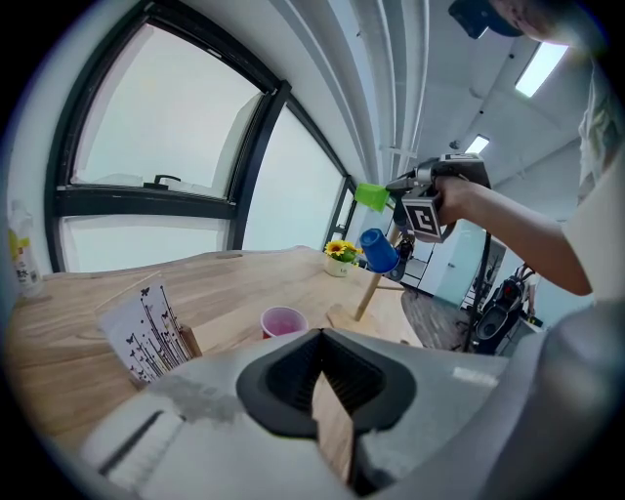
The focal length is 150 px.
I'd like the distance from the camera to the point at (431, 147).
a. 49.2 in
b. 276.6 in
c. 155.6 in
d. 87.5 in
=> d
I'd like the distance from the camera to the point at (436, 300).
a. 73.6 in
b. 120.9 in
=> b
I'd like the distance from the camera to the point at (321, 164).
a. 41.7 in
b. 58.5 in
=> b
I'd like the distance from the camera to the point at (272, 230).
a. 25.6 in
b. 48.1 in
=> b
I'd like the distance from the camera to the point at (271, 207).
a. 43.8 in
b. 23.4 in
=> a
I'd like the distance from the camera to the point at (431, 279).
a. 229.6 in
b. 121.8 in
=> b
